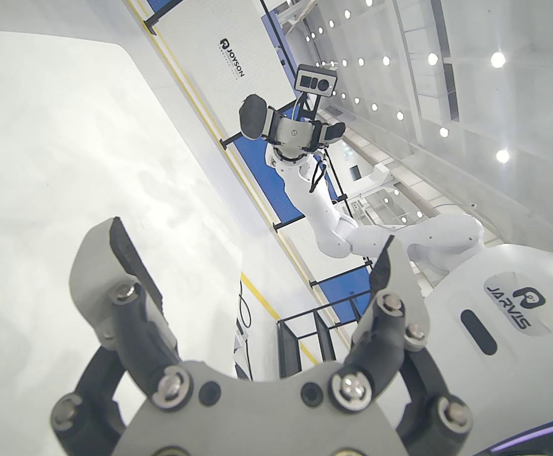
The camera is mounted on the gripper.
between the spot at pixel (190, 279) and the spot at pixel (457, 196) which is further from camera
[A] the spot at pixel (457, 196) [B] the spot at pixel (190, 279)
A
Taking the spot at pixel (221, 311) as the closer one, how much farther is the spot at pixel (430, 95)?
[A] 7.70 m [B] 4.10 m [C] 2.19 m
B
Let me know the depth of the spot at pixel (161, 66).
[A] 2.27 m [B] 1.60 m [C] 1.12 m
A
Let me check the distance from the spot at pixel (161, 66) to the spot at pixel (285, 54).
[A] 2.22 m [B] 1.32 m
B
